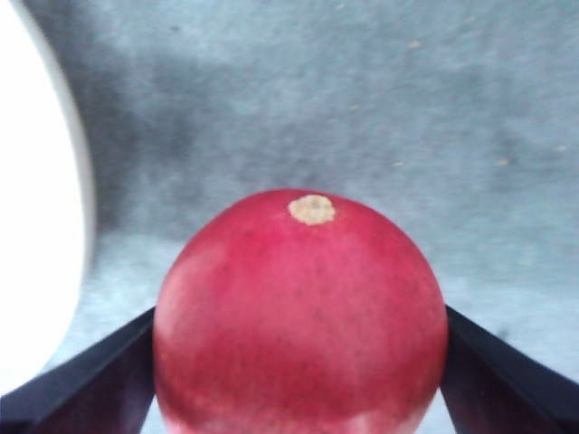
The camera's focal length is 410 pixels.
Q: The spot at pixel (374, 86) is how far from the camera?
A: 0.128m
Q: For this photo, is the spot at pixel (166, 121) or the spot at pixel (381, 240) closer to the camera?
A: The spot at pixel (381, 240)
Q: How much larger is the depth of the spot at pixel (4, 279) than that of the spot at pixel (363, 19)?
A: 0.041m
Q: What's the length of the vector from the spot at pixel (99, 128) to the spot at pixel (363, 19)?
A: 0.097m
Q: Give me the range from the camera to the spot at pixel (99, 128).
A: 0.146m
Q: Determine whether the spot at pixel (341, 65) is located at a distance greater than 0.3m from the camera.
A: No
